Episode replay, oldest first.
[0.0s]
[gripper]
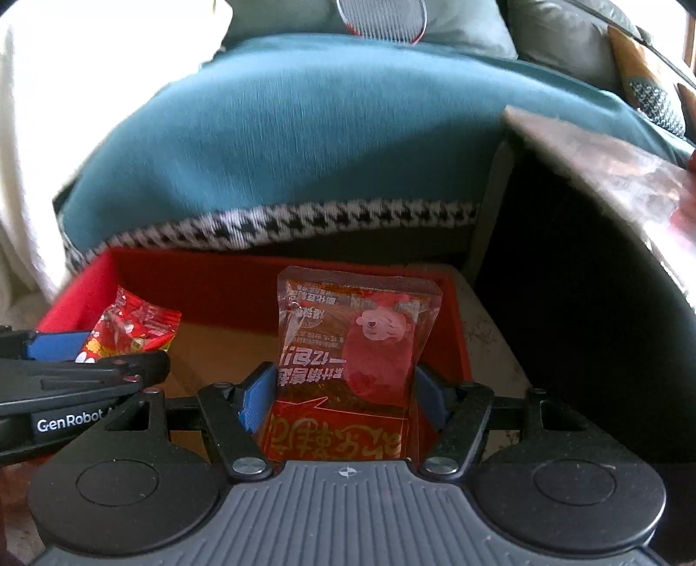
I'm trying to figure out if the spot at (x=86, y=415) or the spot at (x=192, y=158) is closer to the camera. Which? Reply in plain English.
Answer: Checking the spot at (x=86, y=415) against the spot at (x=192, y=158), the one with less depth is the spot at (x=86, y=415).
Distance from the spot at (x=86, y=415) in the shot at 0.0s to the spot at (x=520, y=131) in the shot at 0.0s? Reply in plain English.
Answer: From the spot at (x=520, y=131) in the shot at 0.0s to the spot at (x=86, y=415) in the shot at 0.0s it is 0.282 m.
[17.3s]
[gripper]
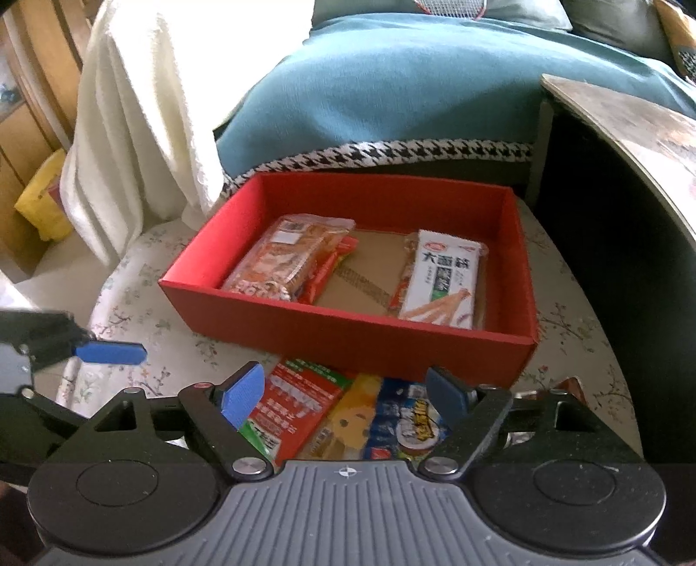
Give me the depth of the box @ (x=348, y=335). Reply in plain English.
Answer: As far as I can tell, the box @ (x=348, y=335) is 0.208 m from the camera.
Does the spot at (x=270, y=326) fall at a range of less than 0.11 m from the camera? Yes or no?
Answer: no
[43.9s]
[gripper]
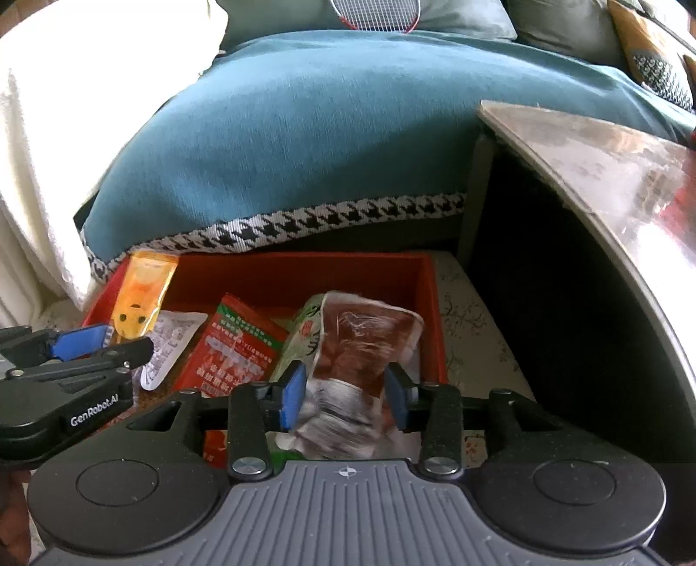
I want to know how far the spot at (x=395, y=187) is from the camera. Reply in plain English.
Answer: The distance from the camera to the spot at (x=395, y=187) is 0.252 m.
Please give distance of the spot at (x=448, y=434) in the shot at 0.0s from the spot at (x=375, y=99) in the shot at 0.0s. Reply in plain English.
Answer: The spot at (x=448, y=434) in the shot at 0.0s and the spot at (x=375, y=99) in the shot at 0.0s are 0.216 m apart.
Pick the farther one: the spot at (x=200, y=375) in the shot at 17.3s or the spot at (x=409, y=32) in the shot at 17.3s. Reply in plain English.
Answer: Depth comparison of the spot at (x=200, y=375) in the shot at 17.3s and the spot at (x=409, y=32) in the shot at 17.3s: the farther is the spot at (x=409, y=32) in the shot at 17.3s.
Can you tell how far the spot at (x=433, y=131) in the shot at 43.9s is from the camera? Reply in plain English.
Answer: The spot at (x=433, y=131) in the shot at 43.9s has a depth from the camera of 0.226 m.
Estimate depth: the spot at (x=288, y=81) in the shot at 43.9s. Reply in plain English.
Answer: The distance from the camera to the spot at (x=288, y=81) in the shot at 43.9s comes out to 0.235 m.
